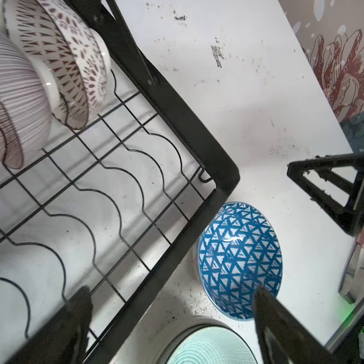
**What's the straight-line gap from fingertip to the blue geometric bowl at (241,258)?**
0.216 meters.

